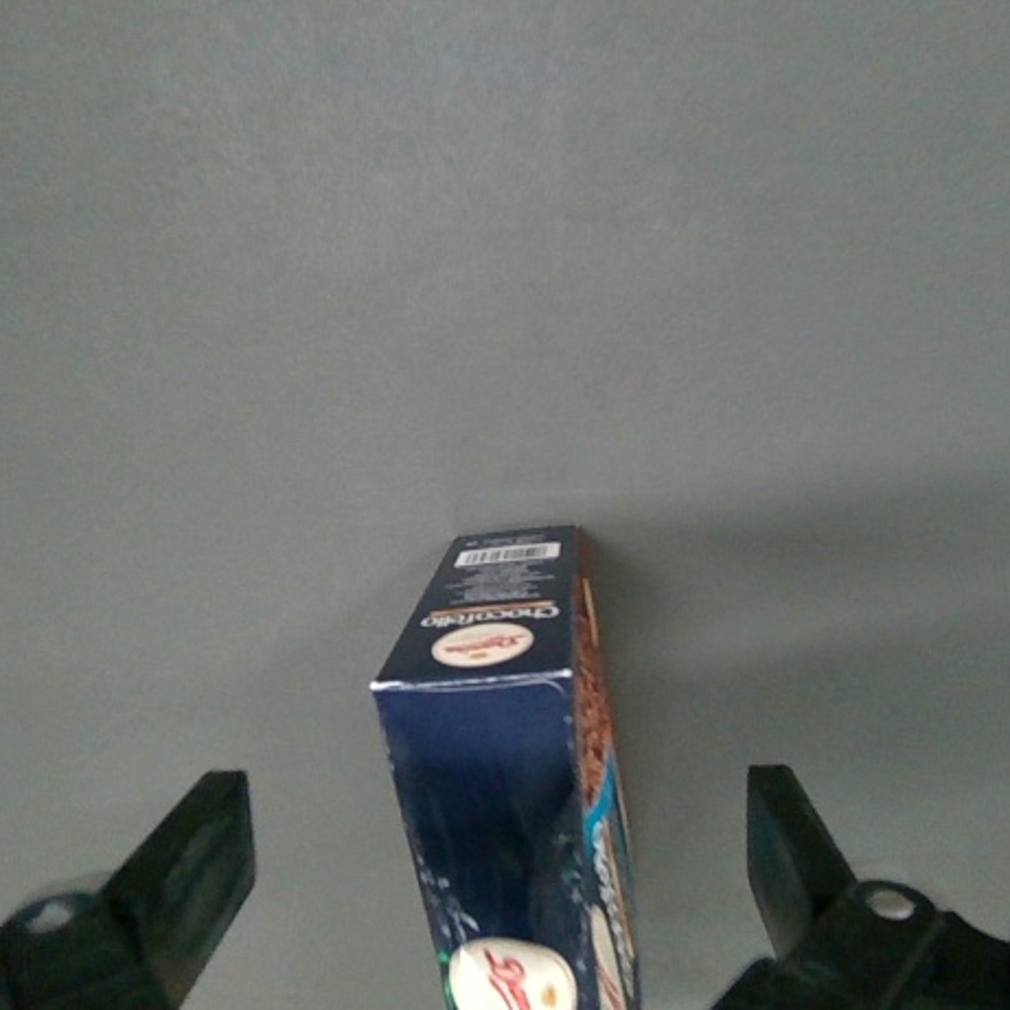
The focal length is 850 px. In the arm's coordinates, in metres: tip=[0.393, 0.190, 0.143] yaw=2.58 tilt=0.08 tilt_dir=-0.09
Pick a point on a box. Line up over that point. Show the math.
Box: at (507, 781)
Where the gripper would land: (505, 713)
Offset right in the image ≈ 0.000 m
Offset up in the image ≈ -0.017 m
Image right, in the arm's axes = (cos(yaw), sin(yaw)) = (cos(2.58), sin(2.58)) = (-0.846, 0.533)
Image up, in the arm's axes = (-sin(yaw), cos(yaw)) = (-0.533, -0.846)
Move = offset right × image right + offset up × image up = 0.000 × (-0.846, 0.533) + (-0.017) × (-0.533, -0.846) = (0.009, 0.014) m
New position = tip + move = (0.393, 0.190) + (0.009, 0.014) = (0.402, 0.204) m
Distance to move = √(0.009² + 0.014²) = 0.017 m
Already lined up (within 0.02 m)? 0.017 < 0.02, so yes
